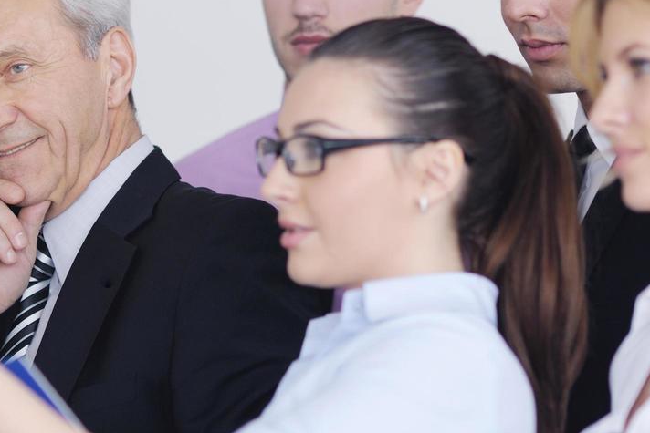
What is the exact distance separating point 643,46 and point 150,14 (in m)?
2.91

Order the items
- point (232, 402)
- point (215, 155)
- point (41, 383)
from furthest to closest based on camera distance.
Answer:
1. point (215, 155)
2. point (232, 402)
3. point (41, 383)

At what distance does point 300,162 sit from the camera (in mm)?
1604

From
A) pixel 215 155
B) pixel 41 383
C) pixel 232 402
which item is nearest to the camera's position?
pixel 41 383

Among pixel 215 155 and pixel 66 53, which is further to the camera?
pixel 215 155

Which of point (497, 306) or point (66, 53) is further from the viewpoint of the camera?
point (66, 53)

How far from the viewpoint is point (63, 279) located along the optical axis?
2.27 m

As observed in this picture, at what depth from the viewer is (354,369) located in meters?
1.47

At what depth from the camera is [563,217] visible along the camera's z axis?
175cm

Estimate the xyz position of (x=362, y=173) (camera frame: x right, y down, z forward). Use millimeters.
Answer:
(43, -49, 1592)

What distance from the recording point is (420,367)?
1468 mm

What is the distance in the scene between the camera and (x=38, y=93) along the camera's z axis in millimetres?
2251

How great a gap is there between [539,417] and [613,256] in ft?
1.46

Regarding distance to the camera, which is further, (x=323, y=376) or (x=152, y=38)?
(x=152, y=38)

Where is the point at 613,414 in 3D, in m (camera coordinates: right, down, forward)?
(0.32, 0.22, 1.60)

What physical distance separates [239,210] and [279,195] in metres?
0.51

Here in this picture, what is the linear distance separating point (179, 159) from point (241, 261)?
2.13m

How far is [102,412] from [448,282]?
0.66m

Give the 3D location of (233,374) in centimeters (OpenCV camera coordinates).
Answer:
(-13, 22, 198)

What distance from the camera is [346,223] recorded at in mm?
1617

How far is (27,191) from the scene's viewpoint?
2.28 m

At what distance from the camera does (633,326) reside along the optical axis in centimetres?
169

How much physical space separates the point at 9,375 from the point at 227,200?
2.96 ft
